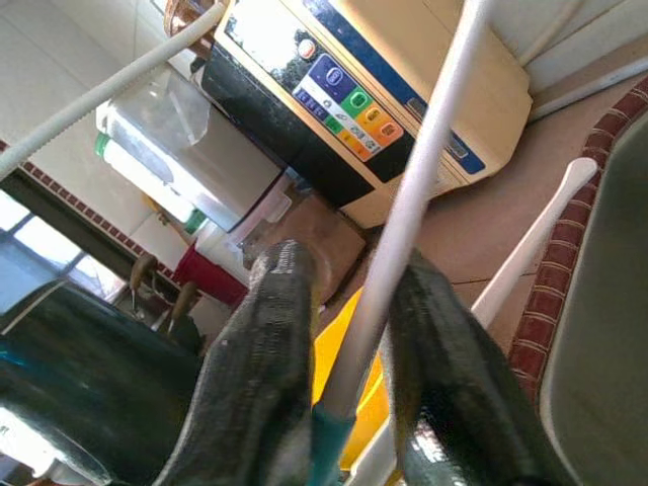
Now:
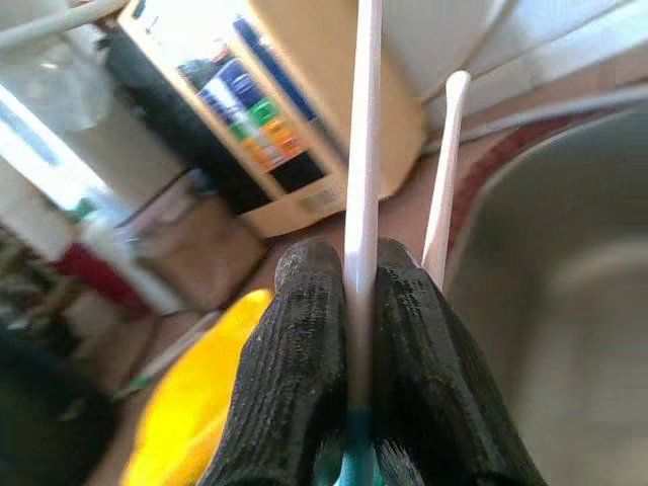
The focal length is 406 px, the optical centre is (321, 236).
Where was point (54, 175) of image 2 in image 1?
[169, 191]
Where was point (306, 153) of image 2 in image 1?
[403, 138]
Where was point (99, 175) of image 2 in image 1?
[207, 186]
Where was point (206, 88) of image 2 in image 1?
[298, 87]
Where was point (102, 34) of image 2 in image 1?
[198, 55]
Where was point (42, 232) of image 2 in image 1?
[161, 244]
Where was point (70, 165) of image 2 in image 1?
[181, 180]
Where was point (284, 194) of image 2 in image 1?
[381, 183]
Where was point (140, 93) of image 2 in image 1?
[236, 103]
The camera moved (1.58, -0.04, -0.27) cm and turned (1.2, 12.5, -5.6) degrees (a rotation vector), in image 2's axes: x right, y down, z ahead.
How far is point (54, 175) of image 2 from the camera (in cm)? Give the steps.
In image 1: (169, 191)
Lens distortion: small
Without the rotation = (169, 191) rotated by (-1.2, -12.5, 5.6) degrees = (63, 174)
Parallax in x = 63 - 54 = 9 px, too small to triangulate
Estimated depth ~ 51.9 cm
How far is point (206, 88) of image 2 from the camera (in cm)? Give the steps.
In image 1: (298, 87)
Lens distortion: small
Without the rotation = (298, 87) rotated by (-1.2, -12.5, 5.6) degrees = (222, 86)
Parallax in x = 222 - 206 = 16 px
Pixels from centre = 222 - 321 = -99 px
Depth = (focal length * move right - pixels from centre * move ahead) / parallax = (406 * 1.58 - (-99) * (-0.27)) / 16 = (641.48 - 26.73) / 16 = 614.75 / 16 = 38.4 cm
